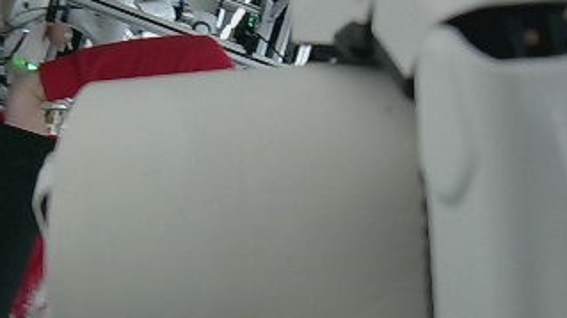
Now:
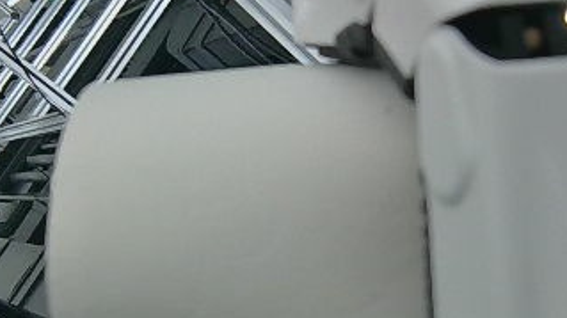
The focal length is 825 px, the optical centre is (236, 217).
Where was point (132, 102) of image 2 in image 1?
moved
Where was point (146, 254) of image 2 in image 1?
moved
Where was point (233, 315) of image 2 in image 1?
moved
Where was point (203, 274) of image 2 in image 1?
moved
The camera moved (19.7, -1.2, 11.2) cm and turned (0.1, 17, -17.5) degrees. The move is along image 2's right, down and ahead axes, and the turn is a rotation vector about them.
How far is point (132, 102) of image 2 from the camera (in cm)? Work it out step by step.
Match in image 1: it moved, so can't triangulate
Estimated depth ~ 11.8 cm
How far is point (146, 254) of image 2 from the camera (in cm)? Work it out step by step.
Match in image 1: it moved, so can't triangulate
Estimated depth ~ 10.8 cm
